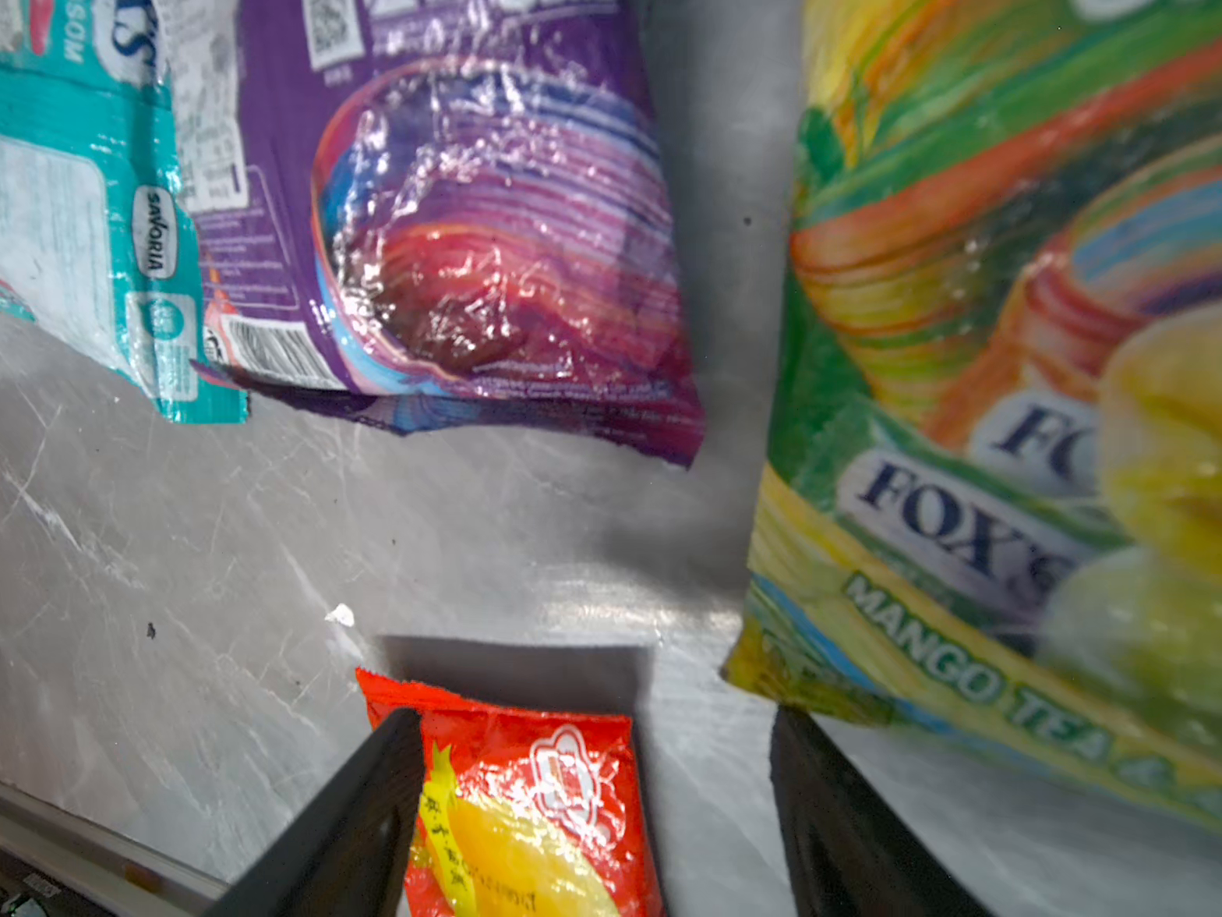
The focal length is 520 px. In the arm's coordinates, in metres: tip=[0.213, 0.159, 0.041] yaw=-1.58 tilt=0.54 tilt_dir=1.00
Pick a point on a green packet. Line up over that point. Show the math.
Green packet: pixel (1078, 388)
Where the gripper would land: (643, 651)
Offset right in the picture: about 0.059 m
Offset up in the picture: about 0.062 m
Picture right, in the arm's axes = (cos(yaw), sin(yaw)) = (cos(-1.58), sin(-1.58)) = (-0.009, -1.000)
Picture up, in the arm's axes = (-sin(yaw), cos(yaw)) = (1.000, -0.009)
Move = offset right * picture right + offset up * picture up = 0.059 * (-0.009, -1.000) + 0.062 * (1.000, -0.009) = (0.061, -0.060) m
New position = tip + move = (0.213, 0.159) + (0.061, -0.060) = (0.274, 0.099) m
Distance to move = sqrt(0.061^2 + (-0.060)^2) = 0.086 m
Lined up before the move (within 0.02 m)? 0.086 >= 0.02, so no
